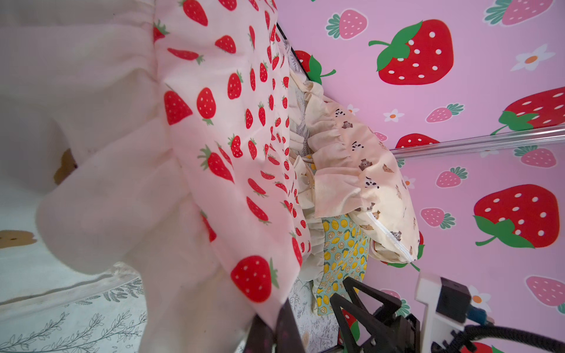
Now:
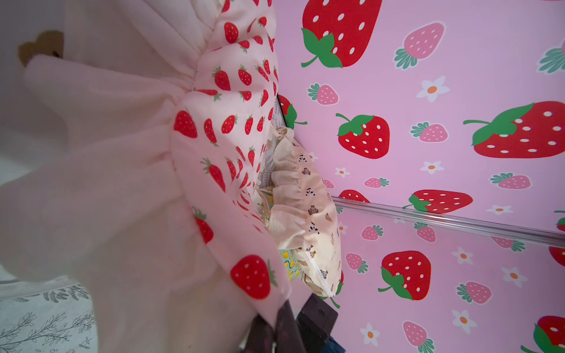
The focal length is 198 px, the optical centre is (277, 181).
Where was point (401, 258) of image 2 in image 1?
[504, 198]
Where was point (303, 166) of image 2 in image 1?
[342, 120]
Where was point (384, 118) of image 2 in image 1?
[439, 18]
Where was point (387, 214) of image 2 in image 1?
[469, 150]
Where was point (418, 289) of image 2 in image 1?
[540, 233]
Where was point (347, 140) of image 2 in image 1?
[391, 72]
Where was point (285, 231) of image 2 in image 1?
[335, 194]
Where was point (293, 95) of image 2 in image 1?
[311, 43]
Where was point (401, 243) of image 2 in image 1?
[499, 179]
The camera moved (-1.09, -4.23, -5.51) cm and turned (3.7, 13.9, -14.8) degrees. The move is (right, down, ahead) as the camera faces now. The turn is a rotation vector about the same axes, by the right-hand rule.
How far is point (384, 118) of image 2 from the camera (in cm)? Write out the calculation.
Same point in image 1: (439, 18)
Lens distortion: small, but non-square pixels can throw off triangulation
Depth ≈ 57.5 cm
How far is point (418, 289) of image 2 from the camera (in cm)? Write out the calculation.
Same point in image 1: (540, 233)
Lens distortion: small, but non-square pixels can throw off triangulation
Depth ≈ 71.6 cm
